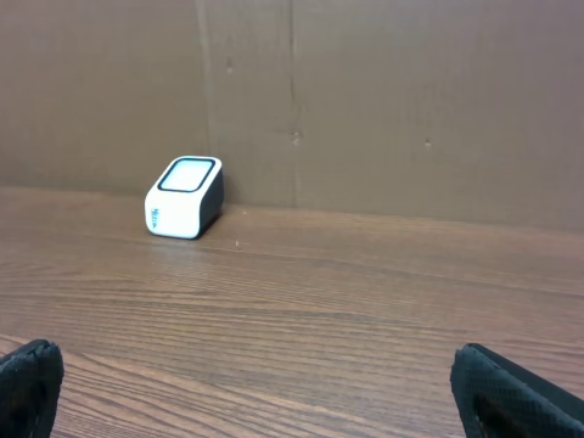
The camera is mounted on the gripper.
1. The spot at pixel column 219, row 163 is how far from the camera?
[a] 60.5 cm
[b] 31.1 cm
a
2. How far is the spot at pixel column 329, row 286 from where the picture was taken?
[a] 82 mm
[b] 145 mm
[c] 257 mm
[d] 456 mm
d
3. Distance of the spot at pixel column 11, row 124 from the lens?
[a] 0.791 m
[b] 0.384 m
a
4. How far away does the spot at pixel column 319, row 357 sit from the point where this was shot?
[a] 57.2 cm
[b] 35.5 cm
b
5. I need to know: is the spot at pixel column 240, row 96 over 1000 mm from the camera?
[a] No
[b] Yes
a
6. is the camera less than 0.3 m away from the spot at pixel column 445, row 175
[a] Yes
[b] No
b
